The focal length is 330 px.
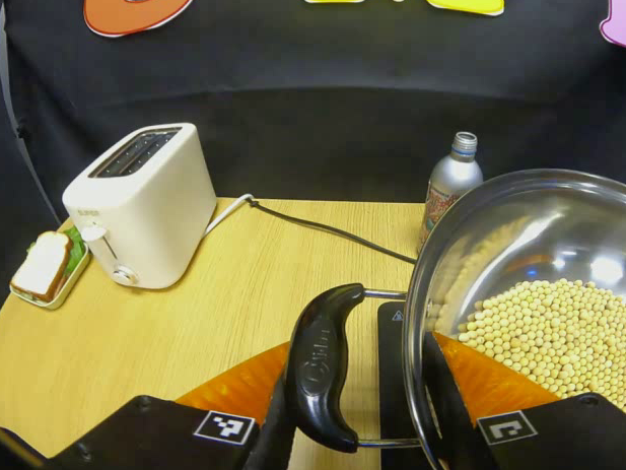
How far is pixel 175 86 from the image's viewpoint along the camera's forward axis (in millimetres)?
502

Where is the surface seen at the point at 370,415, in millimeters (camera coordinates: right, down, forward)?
(41, 184, 245)

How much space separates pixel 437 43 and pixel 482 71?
0.100 m

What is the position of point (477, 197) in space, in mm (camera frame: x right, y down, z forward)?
(97, -24, 173)

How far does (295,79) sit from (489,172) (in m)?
0.429

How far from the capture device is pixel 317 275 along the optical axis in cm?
39.5

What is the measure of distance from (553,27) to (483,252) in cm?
54.1

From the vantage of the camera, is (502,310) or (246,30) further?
(246,30)

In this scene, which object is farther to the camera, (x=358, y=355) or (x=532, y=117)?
(x=532, y=117)

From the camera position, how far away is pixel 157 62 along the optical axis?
46.8 cm

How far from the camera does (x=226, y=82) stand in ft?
1.626

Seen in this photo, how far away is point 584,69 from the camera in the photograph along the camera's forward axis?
370mm

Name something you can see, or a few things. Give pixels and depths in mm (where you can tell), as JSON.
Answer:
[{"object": "metal bottle", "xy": [451, 183], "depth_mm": 309}, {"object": "white toaster", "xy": [140, 203], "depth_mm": 318}, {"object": "small plate", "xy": [56, 301]}, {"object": "steel pot", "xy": [592, 228], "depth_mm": 185}]

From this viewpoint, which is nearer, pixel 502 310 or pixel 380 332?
pixel 502 310

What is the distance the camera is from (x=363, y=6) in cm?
38.9

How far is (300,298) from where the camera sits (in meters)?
0.369

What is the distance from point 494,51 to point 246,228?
1.751ft

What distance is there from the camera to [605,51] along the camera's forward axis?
0.323 meters
